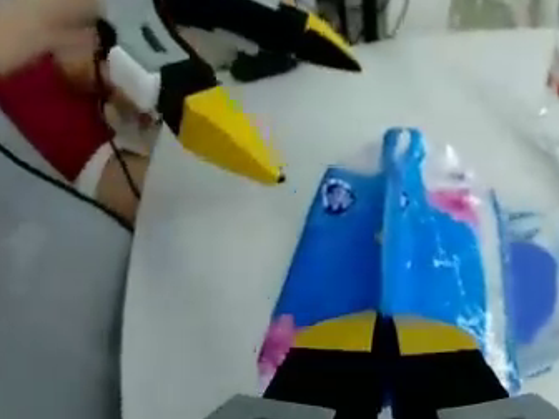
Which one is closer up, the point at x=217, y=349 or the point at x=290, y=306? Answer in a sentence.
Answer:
The nearer one is the point at x=290, y=306.
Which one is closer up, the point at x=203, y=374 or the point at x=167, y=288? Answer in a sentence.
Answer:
The nearer one is the point at x=203, y=374.
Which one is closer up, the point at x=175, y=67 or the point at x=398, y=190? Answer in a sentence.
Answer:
The nearer one is the point at x=175, y=67.
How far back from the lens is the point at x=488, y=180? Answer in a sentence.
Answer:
The camera is 10.2 in from the point at x=488, y=180.
